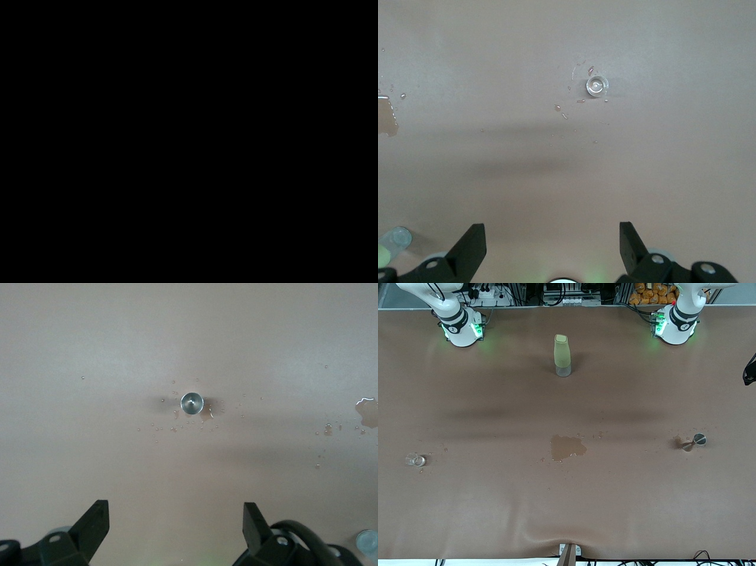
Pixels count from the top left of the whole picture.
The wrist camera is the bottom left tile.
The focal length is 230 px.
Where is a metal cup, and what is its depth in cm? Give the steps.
Location: (192, 403)
Opposite edges: (181, 402), (203, 405)
Size in the image = sqrt((203 - 181)**2 + (405 - 402)**2) = 22 px
Actual size ~ 5.0 cm
Depth = focal length * actual size / size in the image = 230 * 5.0 / 22 = 52.3 cm
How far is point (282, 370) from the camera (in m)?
0.586
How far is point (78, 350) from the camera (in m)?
0.582
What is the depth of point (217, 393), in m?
0.598
